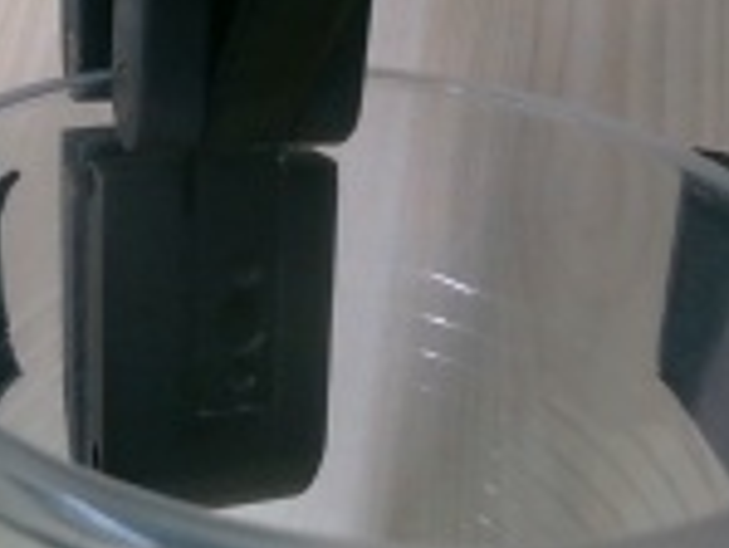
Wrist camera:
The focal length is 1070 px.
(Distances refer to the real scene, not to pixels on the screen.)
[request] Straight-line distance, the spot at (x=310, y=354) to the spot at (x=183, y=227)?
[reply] It comes to 1.5 centimeters.
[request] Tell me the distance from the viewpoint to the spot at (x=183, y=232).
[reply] About 8.0 centimeters.
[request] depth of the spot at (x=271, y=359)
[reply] Close to 8.5 centimeters.
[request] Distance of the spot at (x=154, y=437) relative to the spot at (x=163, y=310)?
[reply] About 1.1 centimeters.
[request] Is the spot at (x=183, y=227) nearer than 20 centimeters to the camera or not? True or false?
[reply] true
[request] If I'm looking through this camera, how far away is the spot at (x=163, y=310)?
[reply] 8.1 centimeters.
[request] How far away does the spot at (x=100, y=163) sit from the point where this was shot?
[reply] It's about 7.9 centimeters away.
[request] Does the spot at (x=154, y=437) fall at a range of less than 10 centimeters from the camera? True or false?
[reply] true
